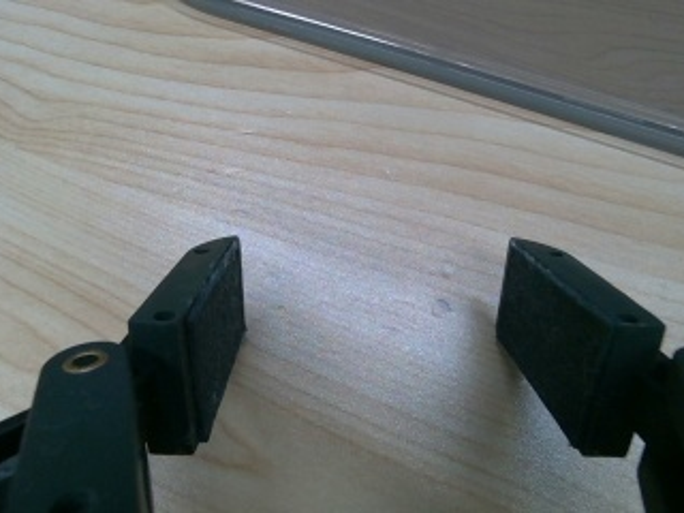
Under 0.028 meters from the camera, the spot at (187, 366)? No
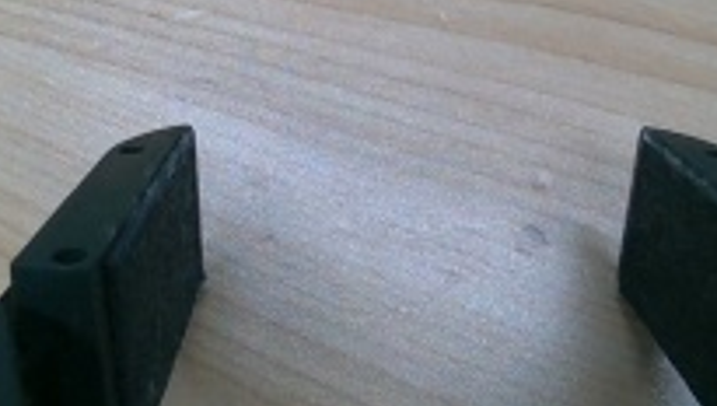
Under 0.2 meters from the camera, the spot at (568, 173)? Yes
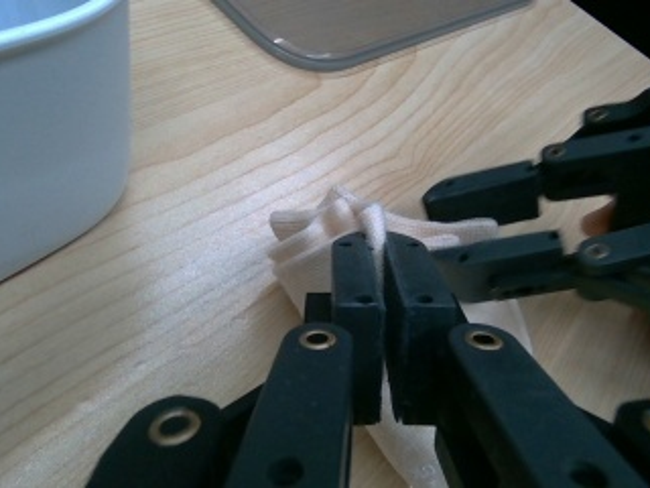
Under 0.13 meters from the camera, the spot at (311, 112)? No
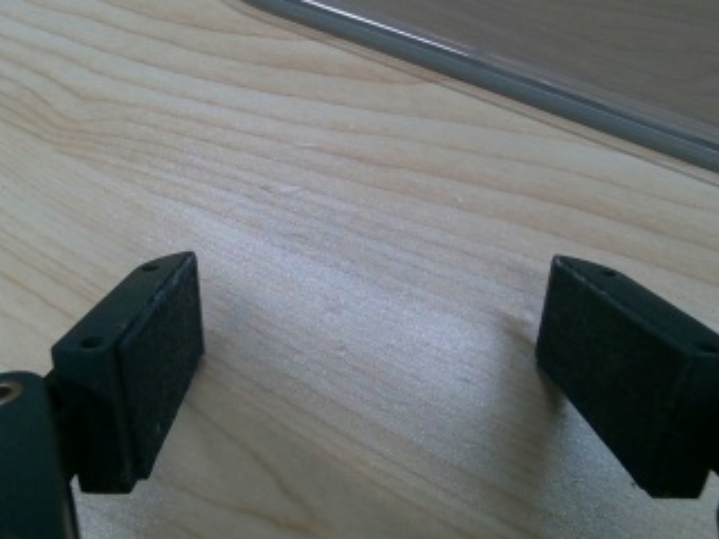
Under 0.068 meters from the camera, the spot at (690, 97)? No
